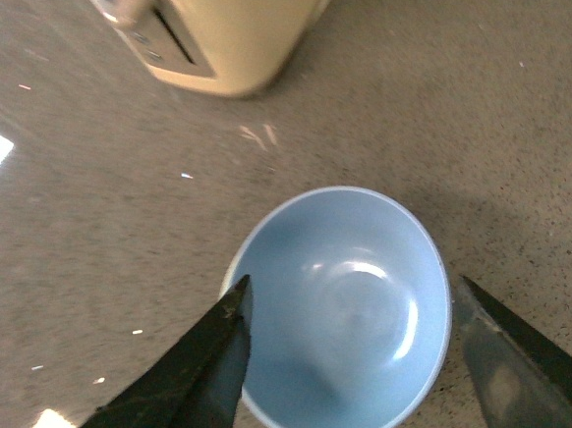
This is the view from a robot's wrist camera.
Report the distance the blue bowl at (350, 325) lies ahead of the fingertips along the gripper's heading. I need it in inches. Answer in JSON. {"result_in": 4.2}
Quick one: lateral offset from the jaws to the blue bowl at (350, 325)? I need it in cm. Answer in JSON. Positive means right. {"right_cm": 1.5}
